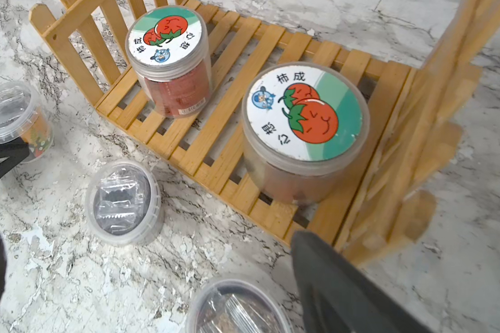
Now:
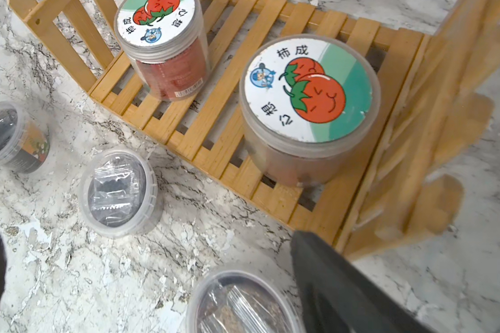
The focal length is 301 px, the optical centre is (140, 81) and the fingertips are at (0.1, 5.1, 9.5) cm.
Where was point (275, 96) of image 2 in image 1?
[275, 117]
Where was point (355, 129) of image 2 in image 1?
[347, 150]
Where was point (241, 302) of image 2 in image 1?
[239, 310]
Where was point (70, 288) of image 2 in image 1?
[70, 295]
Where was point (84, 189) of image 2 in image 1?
[90, 198]
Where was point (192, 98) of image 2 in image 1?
[195, 116]
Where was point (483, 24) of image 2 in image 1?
[457, 62]
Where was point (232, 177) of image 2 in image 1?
[231, 193]
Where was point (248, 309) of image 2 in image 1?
[245, 316]
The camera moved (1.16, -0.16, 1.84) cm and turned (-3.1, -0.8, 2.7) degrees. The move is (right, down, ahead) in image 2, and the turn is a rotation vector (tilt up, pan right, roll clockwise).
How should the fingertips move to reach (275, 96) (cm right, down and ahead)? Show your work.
In image 1: (275, 117)
Lens distortion: small
Corrected for the turn = (275, 117) rotated by (3.1, 0.8, -2.7) degrees = (281, 94)
Disparity in x = 281 - 275 = 6 px, too small to triangulate
Estimated depth ~ 20.4 cm
Right of the camera = (x - centre x) * depth / focal length = (275 - 140) * 20.4 / 301 = 9.1 cm
Down from the camera = (y - centre y) * depth / focal length = (96 - 81) * 20.4 / 301 = 1.0 cm
Offset = (right, down, depth) - fingertips = (9.1, 1.0, 20.4) - (0.1, 5.1, 9.5) = (9.0, -4.1, 10.9) cm
Between the fingers? no
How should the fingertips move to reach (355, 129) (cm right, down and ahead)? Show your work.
In image 1: (347, 150)
Lens distortion: small
Corrected for the turn = (347, 150) rotated by (3.1, 0.8, -2.7) degrees = (354, 124)
Disparity in y = 124 - 129 = -5 px, too small to triangulate
Estimated depth ~ 17.9 cm
Right of the camera ~ 12.8 cm
Down from the camera ~ 2.6 cm
Offset = (right, down, depth) - fingertips = (12.8, 2.6, 17.9) - (0.1, 5.1, 9.5) = (12.7, -2.5, 8.4) cm
Between the fingers? no
